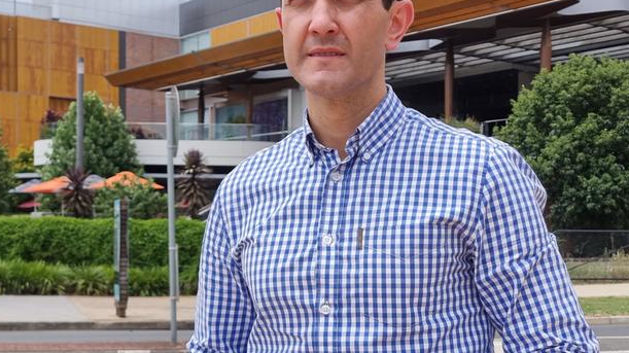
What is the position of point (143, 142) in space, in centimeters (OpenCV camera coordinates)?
(-868, -170, 5367)

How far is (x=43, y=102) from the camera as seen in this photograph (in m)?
72.6

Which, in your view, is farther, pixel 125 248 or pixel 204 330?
pixel 125 248

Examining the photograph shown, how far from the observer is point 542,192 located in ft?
6.66

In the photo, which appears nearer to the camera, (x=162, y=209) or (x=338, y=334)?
(x=338, y=334)

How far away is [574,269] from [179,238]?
33.4 ft

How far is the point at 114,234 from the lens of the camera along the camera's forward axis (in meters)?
21.5

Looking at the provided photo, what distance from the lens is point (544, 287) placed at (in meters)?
1.85

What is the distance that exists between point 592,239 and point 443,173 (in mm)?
25933

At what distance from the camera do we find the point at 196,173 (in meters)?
41.5

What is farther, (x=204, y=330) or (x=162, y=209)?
(x=162, y=209)

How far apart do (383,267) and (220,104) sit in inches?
2498

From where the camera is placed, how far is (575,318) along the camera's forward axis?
184 centimetres

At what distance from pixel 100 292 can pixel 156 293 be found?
115 cm

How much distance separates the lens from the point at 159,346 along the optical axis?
12.8m

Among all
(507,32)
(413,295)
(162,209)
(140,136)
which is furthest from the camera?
(140,136)

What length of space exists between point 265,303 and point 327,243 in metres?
0.18

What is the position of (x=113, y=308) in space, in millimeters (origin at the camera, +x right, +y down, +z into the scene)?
(-3578, 2355, 18627)

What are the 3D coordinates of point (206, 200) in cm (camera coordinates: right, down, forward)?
(-430, 96, 4176)

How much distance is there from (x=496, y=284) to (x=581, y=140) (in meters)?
29.9

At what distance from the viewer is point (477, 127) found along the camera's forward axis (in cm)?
3592

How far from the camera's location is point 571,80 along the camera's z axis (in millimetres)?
31667

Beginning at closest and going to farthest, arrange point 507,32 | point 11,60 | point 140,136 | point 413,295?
point 413,295 → point 507,32 → point 140,136 → point 11,60
